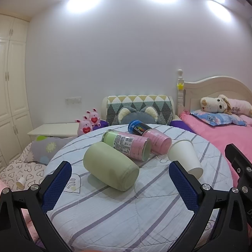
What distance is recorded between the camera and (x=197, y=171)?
0.196 metres

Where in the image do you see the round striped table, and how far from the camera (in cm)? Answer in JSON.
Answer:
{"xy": [131, 209], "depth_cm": 17.0}

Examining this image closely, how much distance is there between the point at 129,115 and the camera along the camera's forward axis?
106.2 cm

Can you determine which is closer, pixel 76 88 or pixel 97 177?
pixel 97 177

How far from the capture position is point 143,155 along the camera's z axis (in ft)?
0.968

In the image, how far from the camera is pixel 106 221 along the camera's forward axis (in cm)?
14.6

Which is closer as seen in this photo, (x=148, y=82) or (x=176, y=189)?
(x=176, y=189)

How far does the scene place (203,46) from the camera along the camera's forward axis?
3.267 ft

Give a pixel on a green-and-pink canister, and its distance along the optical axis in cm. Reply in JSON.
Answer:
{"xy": [128, 144], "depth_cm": 30.2}

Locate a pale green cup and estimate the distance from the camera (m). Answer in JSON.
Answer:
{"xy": [109, 166], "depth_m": 0.208}

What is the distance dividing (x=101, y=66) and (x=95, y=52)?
0.198m

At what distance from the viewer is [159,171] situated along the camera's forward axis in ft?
0.876

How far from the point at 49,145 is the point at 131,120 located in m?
0.814

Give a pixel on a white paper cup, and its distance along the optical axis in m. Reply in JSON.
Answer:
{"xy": [185, 157], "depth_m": 0.222}

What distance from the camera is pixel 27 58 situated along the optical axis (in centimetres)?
117.8

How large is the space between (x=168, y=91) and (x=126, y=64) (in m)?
0.545

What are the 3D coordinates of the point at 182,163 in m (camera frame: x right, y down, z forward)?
(0.117, 0.075, 0.216)

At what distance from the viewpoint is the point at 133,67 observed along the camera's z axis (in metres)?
1.202

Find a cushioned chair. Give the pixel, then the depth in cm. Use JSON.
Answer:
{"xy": [140, 112], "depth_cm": 105.7}

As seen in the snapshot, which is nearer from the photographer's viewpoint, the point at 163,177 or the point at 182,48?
the point at 163,177

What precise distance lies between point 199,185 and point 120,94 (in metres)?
1.320

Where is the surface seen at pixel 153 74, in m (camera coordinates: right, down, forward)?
(0.302, -0.563, 1.208)
